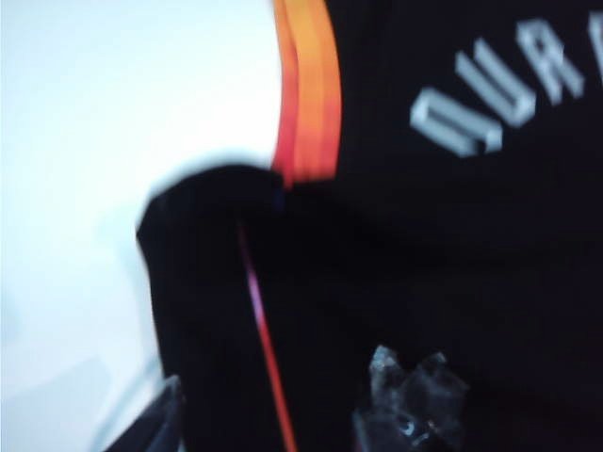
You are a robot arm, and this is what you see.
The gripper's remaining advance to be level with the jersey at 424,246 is 3.2 inches.
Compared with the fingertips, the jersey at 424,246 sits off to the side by 2.1 inches right.
